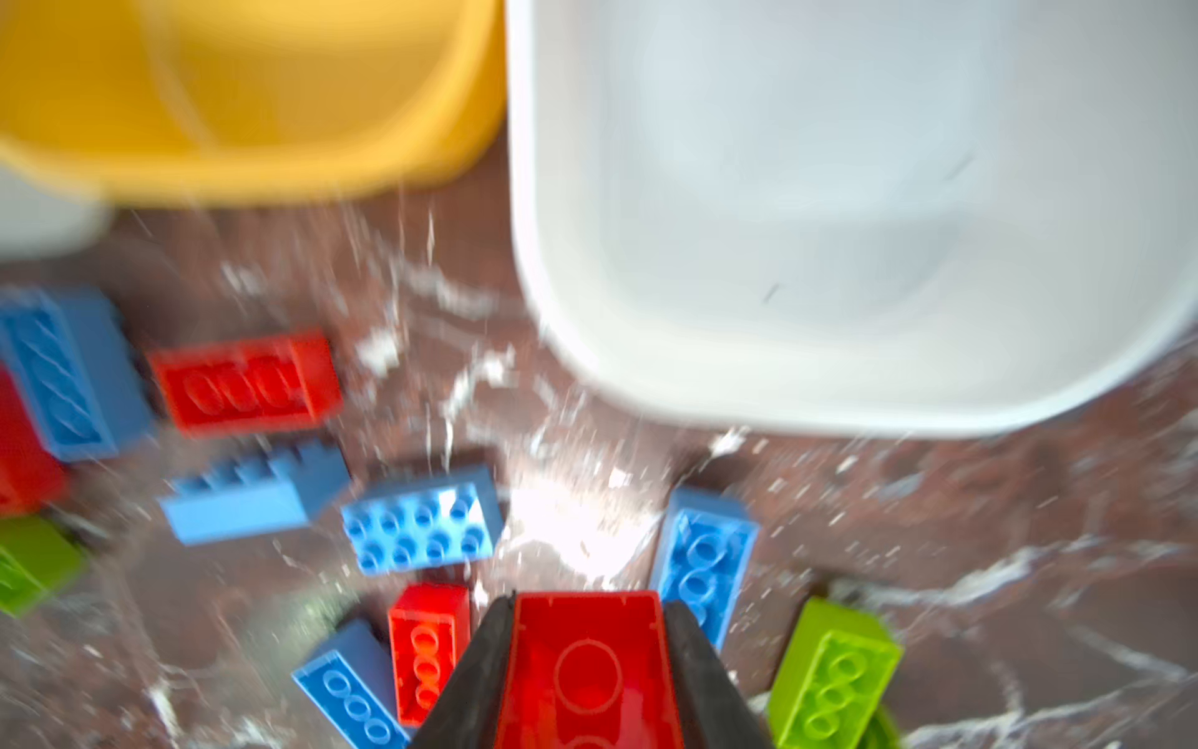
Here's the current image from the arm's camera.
How far back from the lens is the blue lego @ <268, 492>? Give it in cm. A rough figure will do.
About 18 cm from the camera.
Is the red lego @ <588, 690> or is the blue brick @ <434, 521> the farther one from the camera?
The blue brick sits farther back.
how big is the blue brick @ <434, 521> lengthwise
Give it in cm. A rough figure will do.
Looks like 7 cm.
